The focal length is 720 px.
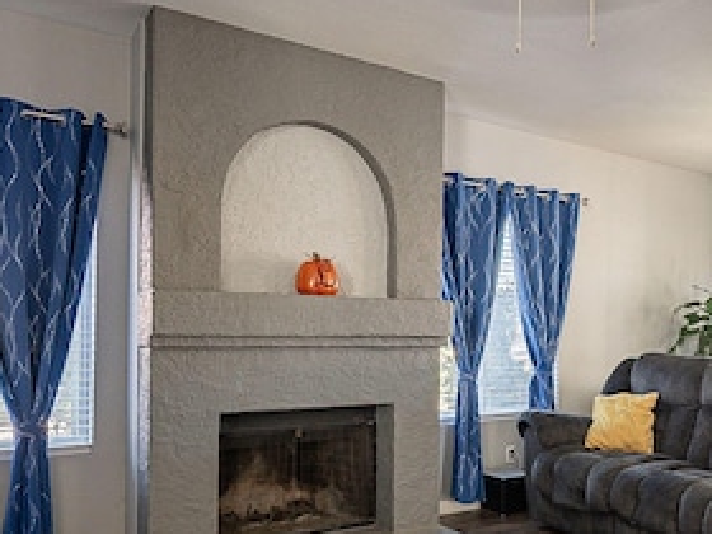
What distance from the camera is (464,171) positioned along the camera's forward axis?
502 cm

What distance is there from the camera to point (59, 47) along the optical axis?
4.02 metres

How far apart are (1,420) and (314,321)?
1527 mm

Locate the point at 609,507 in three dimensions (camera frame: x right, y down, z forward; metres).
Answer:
(1.42, 1.35, 3.73)

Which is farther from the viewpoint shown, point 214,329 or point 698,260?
point 698,260

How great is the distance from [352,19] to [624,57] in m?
1.42

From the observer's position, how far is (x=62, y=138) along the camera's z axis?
12.9 ft

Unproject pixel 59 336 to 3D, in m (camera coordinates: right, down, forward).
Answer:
(-1.37, 0.36, 3.79)

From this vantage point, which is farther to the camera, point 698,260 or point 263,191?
point 698,260

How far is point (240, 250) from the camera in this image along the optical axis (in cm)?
392

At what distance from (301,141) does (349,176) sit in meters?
0.32

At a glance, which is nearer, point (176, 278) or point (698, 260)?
point (176, 278)

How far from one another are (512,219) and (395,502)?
85.7 inches

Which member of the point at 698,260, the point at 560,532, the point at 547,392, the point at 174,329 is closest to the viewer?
the point at 174,329

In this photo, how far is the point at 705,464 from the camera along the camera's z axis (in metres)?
3.96

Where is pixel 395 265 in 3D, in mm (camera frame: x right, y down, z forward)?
(255, 2, 4191)

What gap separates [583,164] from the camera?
18.2 ft

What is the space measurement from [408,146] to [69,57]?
174 centimetres

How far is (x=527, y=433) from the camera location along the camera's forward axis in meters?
4.52

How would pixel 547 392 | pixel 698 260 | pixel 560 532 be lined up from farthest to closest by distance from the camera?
pixel 698 260, pixel 547 392, pixel 560 532

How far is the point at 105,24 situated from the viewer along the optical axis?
3.99 meters

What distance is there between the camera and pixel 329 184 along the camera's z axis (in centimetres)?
415

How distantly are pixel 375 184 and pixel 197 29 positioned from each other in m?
1.18
